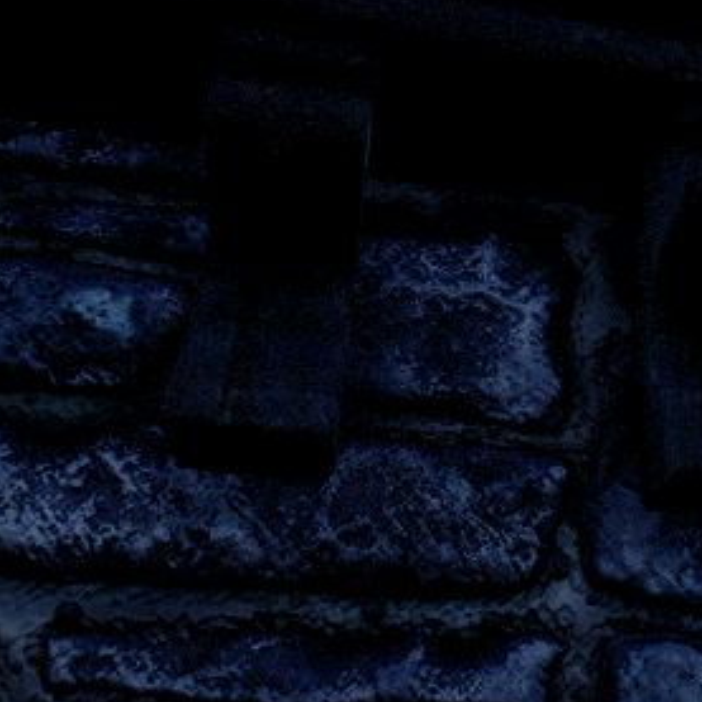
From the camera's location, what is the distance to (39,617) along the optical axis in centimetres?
157

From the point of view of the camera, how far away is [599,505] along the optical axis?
66.8 inches

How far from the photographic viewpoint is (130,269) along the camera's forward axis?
1951 mm

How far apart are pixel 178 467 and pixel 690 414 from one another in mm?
1072

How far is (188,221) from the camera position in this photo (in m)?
2.02

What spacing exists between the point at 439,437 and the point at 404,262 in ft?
1.52

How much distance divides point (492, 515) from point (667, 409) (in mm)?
438

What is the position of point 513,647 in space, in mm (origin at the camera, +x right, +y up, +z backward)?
(329, -599, -1546)

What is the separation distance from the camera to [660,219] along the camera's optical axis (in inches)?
71.6

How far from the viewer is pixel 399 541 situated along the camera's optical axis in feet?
5.42

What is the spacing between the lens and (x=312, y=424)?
1563 millimetres

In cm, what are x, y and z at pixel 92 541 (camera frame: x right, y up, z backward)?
(-48, -38, -164)

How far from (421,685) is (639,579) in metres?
0.52

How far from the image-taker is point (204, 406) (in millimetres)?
1574

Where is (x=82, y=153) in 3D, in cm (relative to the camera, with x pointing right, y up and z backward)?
(-61, 45, -211)

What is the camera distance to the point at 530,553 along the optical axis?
1.64 metres
